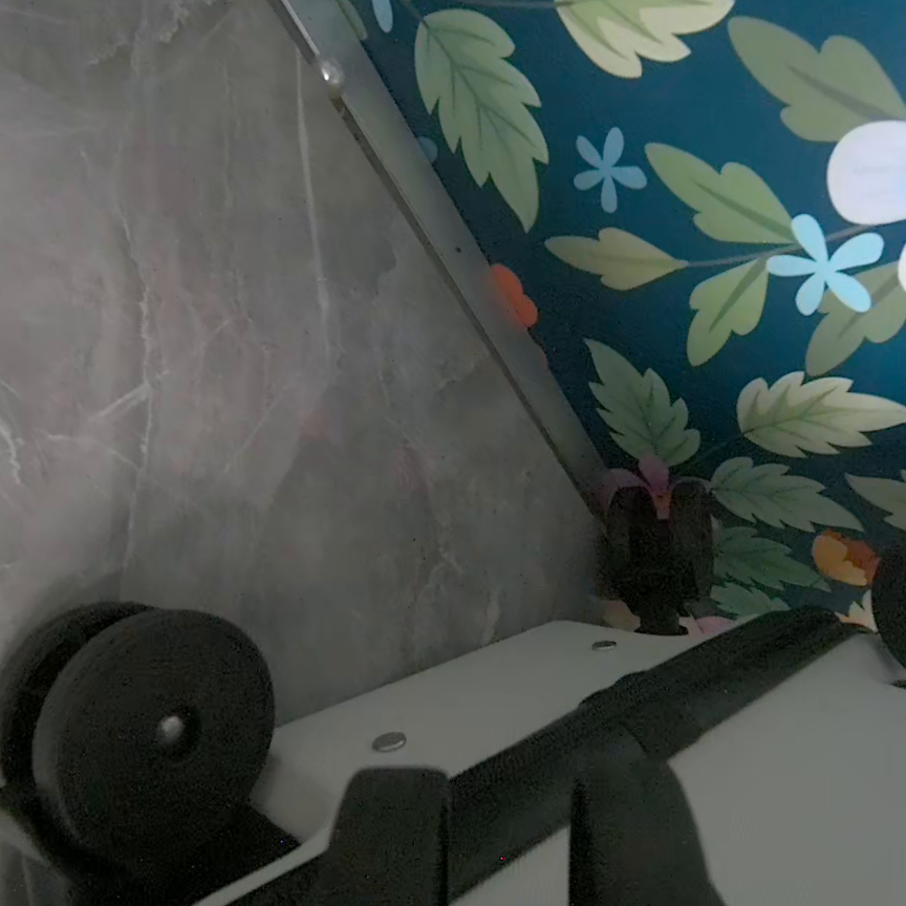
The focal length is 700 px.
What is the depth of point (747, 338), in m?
0.286
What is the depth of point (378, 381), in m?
0.264
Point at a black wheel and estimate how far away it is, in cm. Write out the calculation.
Position in the image: (155, 713)
Edges: (53, 686), (251, 785)
Apparent span = sqrt((251 - 53)^2 + (785 - 686)^2) = 221 px
Actual span: about 5.6 cm
Depth = focal length * actual span / apparent span = 700 * 5.6 / 221 = 17.7 cm
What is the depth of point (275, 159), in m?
0.233
